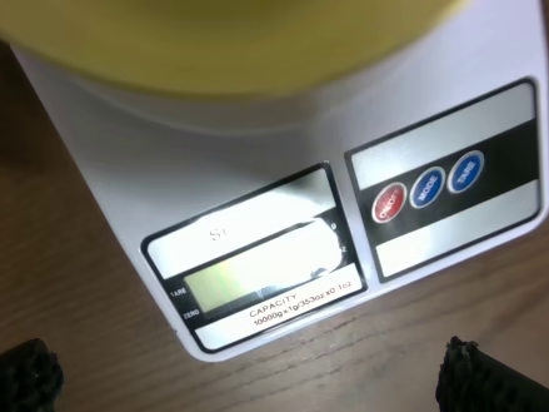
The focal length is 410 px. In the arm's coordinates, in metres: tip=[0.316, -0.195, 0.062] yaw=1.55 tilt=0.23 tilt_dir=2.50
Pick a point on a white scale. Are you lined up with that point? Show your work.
White scale: pixel (282, 223)
Spot straight below the gripper: (230, 281)
Error right in the picture ~ 0.018 m
Error up in the picture ~ 0.021 m
Picture right, in the arm's axes = (cos(yaw), sin(yaw)) = (cos(1.55), sin(1.55)) = (0.021, 1.000)
Picture up, in the arm's axes = (-sin(yaw), cos(yaw)) = (-1.000, 0.021)
Move = error right * picture right + error up * picture up = 0.018 * (0.021, 1.000) + 0.021 * (-1.000, 0.021) = (-0.021, 0.018) m
Target = tip + move = (0.316, -0.195) + (-0.021, 0.018) = (0.295, -0.177) m
Length of the move = sqrt((-0.021)**2 + 0.018**2) = 0.028 m
Lined up (within 0.02 m)? 0.028 >= 0.02, so no
